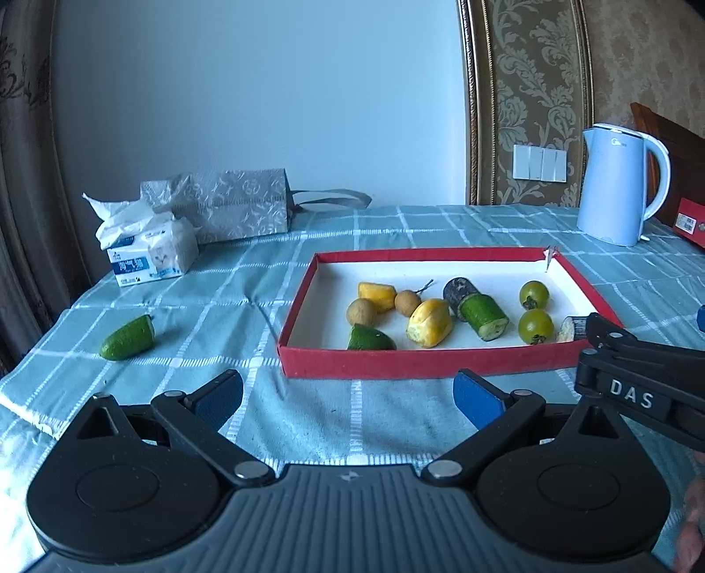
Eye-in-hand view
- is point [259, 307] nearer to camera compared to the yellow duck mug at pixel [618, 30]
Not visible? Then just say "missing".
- missing
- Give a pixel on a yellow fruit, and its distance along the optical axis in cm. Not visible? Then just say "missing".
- [429, 322], 27.6 centimetres
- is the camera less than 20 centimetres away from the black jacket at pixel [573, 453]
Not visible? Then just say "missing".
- missing
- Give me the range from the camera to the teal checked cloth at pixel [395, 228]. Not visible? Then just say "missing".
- The distance between the lens and the teal checked cloth at pixel [395, 228] is 57.1 centimetres.
